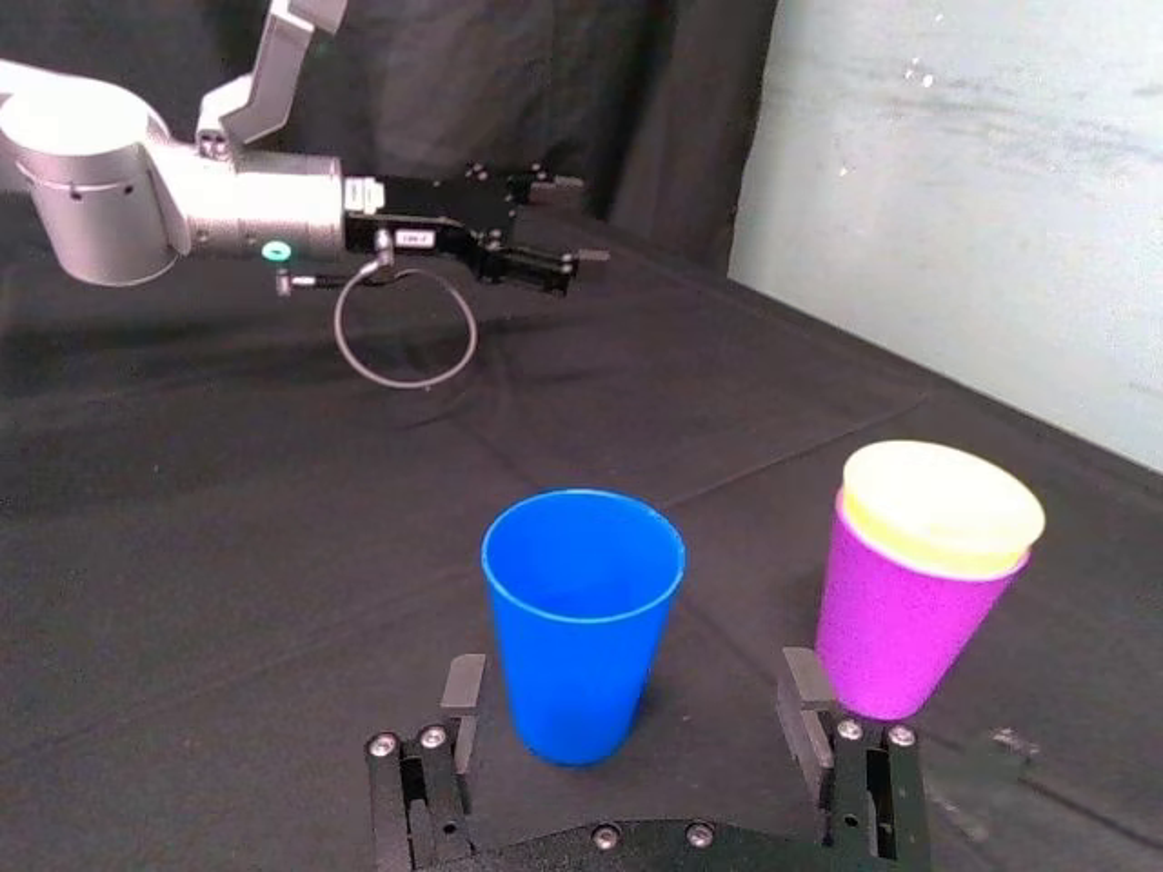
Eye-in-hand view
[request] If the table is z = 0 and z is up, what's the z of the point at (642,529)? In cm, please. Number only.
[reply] 7.5
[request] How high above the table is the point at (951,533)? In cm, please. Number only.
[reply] 9.2
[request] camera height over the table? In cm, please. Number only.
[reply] 23.0
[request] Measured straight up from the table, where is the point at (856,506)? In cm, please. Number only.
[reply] 8.7
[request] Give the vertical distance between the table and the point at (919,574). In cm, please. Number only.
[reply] 8.1
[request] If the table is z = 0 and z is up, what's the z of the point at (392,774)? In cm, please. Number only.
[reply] 10.8
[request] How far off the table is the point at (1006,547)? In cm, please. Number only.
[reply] 9.3
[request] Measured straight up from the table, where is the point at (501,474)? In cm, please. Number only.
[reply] 0.0
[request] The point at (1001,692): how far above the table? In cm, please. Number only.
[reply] 0.0
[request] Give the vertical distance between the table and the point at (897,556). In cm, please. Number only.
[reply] 8.3
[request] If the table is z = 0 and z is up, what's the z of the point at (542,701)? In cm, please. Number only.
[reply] 3.8
